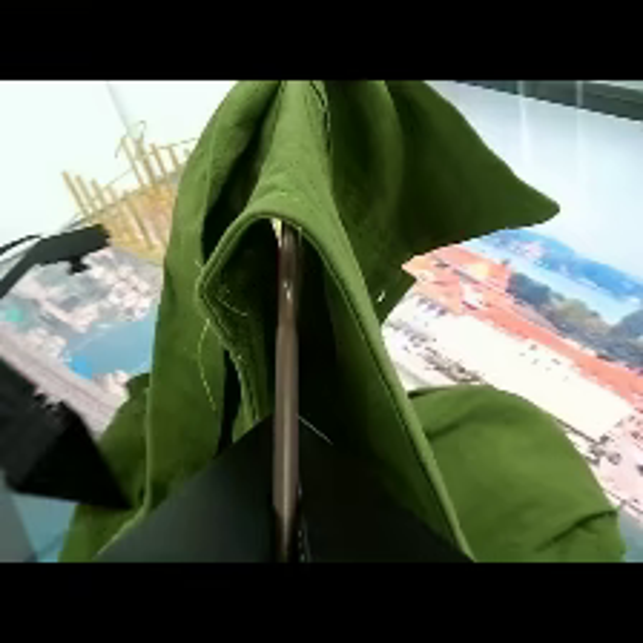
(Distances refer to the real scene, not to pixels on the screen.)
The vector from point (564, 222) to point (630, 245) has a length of 84 mm.
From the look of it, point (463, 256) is 742 mm from the camera.
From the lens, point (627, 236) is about 699 mm away.
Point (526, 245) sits 732 mm from the camera.
